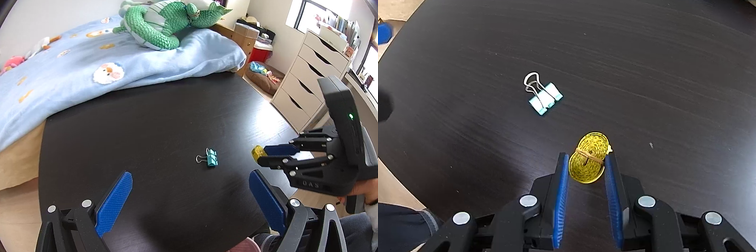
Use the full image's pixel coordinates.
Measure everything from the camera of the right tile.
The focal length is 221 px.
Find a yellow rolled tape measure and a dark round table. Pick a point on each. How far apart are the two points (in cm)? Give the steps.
Yellow rolled tape measure: at (590, 162), depth ≈ 12.3 cm
Dark round table: at (621, 34), depth ≈ 21.8 cm
Gap in the image plane ≈ 11.1 cm
Depth gap = 21.8 - 12.3 = 9.5 cm
Total distance = sqrt(gap in the image plane^2 + depth gap^2) = sqrt(11.1^2 + 9.5^2) = 14.6 cm
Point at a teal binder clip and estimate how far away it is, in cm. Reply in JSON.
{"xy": [544, 97], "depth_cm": 18.1}
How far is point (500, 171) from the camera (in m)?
0.167
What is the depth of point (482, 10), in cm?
25.9
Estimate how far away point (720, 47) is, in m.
0.205
